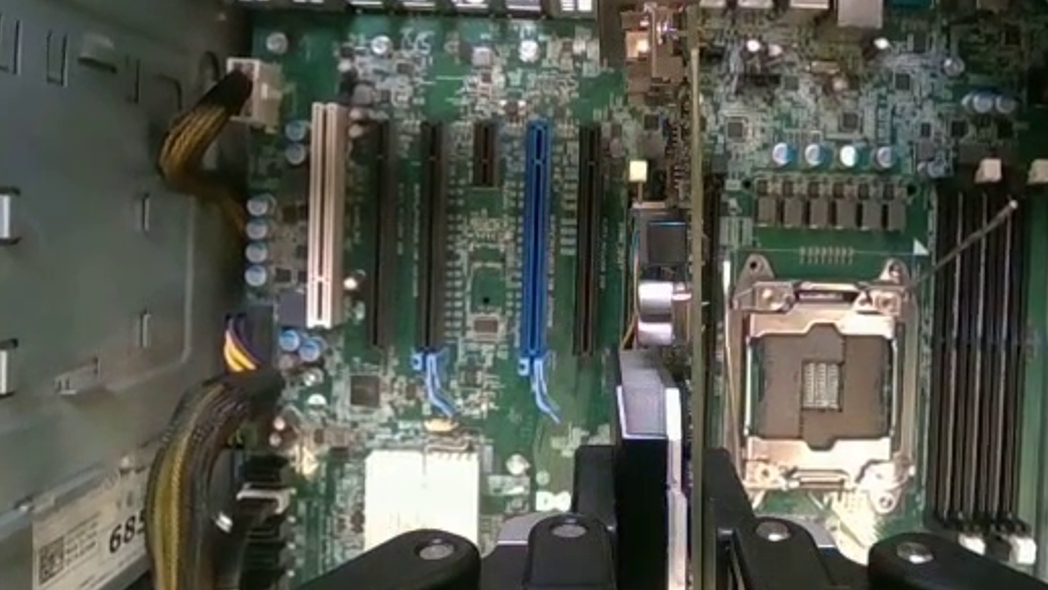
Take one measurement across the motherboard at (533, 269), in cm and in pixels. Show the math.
Physical size ≈ 31.7 cm
Endpoints: (245, 280), (1044, 251)
Size in the image = √((1044 − 245)² + (280 − 251)²) = 800 px
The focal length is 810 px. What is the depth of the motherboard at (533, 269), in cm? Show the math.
Depth = focal length × physical size / size in the image = 810 × 31.7 / 800 = 32.1 cm
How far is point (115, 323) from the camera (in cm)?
24.6
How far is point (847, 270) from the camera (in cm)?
32.0
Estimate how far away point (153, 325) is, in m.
0.268
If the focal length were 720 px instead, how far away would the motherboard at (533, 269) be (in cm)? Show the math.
Depth = focal length × physical size / size in the image = 720 × 31.7 / 800 = 28.5 cm
